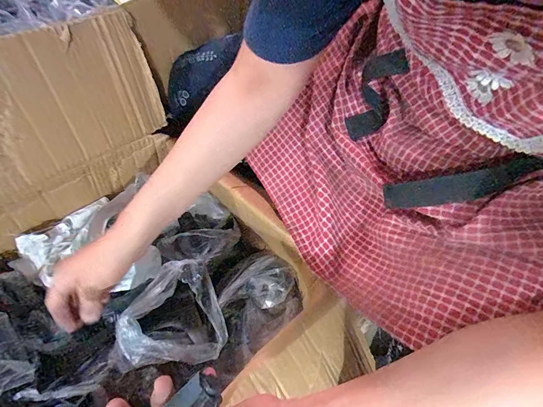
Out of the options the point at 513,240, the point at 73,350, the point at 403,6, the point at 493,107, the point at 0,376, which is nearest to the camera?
the point at 403,6

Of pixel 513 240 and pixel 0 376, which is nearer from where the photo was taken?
pixel 513 240

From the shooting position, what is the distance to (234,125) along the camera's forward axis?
363 mm

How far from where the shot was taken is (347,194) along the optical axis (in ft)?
1.506

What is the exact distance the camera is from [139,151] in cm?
53.0

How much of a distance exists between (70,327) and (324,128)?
0.418 meters

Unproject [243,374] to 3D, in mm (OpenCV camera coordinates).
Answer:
(-29, 178, 339)

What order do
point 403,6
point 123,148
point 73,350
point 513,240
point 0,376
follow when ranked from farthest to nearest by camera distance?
point 123,148 > point 73,350 > point 0,376 > point 513,240 > point 403,6

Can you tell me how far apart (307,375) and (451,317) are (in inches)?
6.91

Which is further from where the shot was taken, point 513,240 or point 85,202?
point 85,202

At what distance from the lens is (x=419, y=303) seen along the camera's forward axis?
325mm

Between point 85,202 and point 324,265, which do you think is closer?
point 324,265

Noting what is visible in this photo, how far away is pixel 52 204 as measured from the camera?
1.617ft

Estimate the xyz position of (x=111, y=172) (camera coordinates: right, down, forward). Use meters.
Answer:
(-0.257, -0.050, 0.527)

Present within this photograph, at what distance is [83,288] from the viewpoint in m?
0.354

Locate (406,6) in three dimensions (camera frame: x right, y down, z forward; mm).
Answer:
(93, -135, 221)

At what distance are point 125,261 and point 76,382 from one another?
0.584ft

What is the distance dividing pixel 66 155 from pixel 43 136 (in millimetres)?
37

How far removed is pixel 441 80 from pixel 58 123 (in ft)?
1.534

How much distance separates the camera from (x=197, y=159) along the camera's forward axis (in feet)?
1.192

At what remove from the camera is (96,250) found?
375mm

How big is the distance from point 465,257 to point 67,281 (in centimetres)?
42.4

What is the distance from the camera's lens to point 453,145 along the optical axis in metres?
0.344
